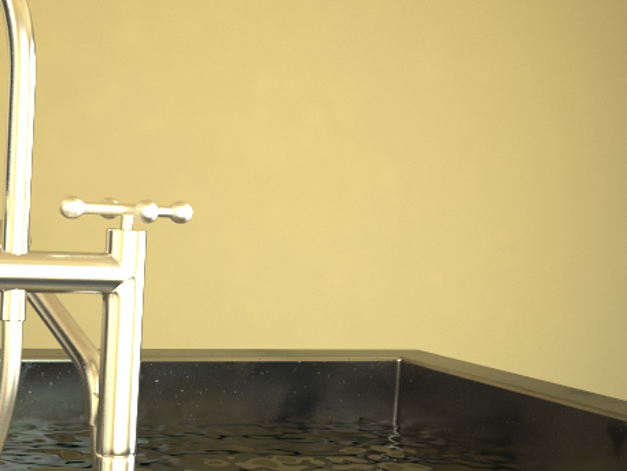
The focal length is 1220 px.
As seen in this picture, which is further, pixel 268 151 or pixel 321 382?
pixel 268 151

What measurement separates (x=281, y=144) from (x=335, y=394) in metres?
2.67

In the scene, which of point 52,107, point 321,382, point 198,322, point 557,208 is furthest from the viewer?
point 557,208

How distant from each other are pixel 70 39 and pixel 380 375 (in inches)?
99.5

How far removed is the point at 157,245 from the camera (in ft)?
14.5

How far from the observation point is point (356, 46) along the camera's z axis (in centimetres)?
476

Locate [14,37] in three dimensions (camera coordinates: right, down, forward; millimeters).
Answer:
(-207, -137, 831)

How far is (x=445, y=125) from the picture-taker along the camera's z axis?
4966mm

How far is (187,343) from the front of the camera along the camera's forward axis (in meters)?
4.49

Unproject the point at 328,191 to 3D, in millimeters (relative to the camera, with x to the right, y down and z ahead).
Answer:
(55, -168, 4735)

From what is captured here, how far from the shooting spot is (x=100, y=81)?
4283 mm

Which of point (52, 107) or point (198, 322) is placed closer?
point (52, 107)

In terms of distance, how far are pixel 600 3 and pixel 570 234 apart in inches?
38.0

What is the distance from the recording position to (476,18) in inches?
197

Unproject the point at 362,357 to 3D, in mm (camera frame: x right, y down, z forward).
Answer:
(81, 205, 2058)

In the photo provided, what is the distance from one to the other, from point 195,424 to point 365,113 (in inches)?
118

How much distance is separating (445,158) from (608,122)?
0.82m

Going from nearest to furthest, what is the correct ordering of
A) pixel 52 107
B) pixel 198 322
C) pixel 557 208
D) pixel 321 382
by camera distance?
pixel 321 382, pixel 52 107, pixel 198 322, pixel 557 208

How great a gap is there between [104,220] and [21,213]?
139 inches

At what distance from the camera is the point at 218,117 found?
4.50 meters

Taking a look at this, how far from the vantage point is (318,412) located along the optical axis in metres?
2.02

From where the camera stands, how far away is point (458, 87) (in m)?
4.99

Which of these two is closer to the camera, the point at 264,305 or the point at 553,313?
the point at 264,305
